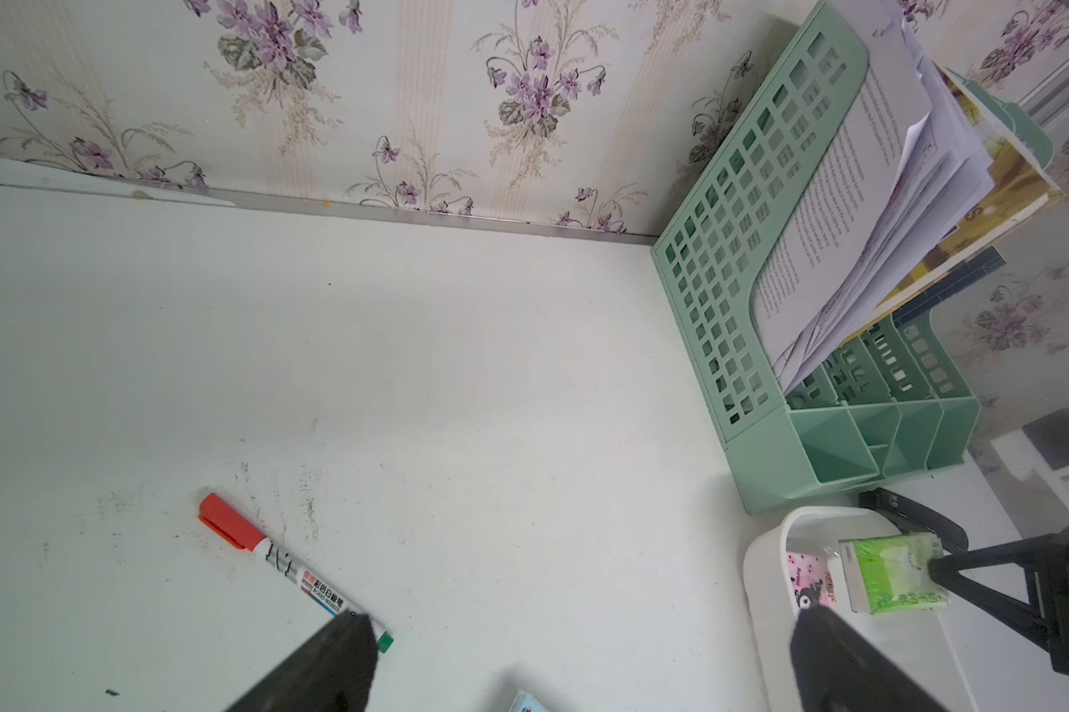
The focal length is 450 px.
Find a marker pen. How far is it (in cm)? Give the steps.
Pixel: (217, 513)
Edges: (201, 502), (389, 646)
Size in the image = sqrt((389 - 201)**2 + (646 - 502)**2) = 237 px
Actual size ~ 14.3 cm
Depth = focal length * actual size / size in the image = 450 * 14.3 / 237 = 27.2 cm
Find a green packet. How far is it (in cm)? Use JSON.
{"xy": [883, 562], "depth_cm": 36.7}
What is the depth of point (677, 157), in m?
0.54
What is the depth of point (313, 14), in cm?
33.3
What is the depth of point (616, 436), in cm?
42.2
